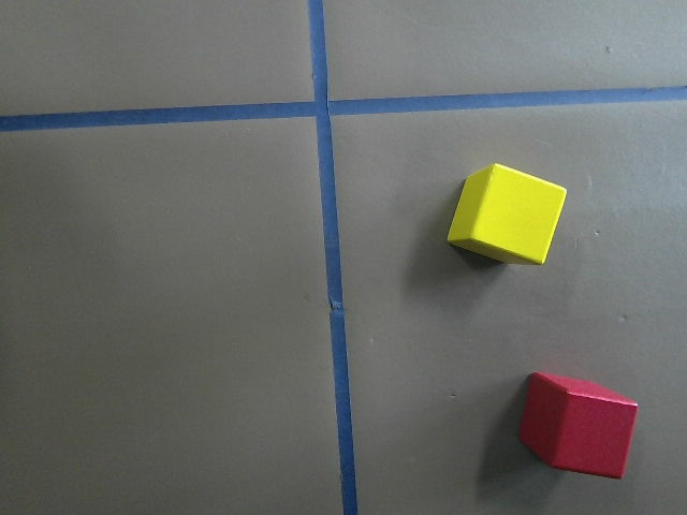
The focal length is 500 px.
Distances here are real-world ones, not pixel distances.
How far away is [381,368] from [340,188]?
12.7 cm

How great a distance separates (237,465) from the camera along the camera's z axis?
336 millimetres

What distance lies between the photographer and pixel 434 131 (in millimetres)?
343

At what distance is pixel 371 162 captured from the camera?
34.0 cm

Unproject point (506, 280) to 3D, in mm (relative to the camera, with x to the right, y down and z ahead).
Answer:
(114, 14, 350)

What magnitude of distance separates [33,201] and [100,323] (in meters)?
0.09

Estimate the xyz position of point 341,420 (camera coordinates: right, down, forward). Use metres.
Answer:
(-0.001, 0.109, 0.342)

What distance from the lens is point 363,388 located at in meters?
0.34

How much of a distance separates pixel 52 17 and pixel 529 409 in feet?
1.35

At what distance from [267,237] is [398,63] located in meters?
0.15

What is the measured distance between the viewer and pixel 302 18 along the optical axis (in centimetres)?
33.3

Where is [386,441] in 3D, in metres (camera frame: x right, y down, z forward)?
(0.030, 0.125, 0.345)

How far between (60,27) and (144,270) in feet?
0.54

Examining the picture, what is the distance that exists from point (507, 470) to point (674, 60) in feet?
1.04

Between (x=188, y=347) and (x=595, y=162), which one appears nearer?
(x=188, y=347)

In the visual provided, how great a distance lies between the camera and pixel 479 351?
350 mm

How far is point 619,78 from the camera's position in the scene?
35.4 cm

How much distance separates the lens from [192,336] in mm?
332

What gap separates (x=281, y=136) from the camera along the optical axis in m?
0.33

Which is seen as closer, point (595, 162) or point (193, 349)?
point (193, 349)
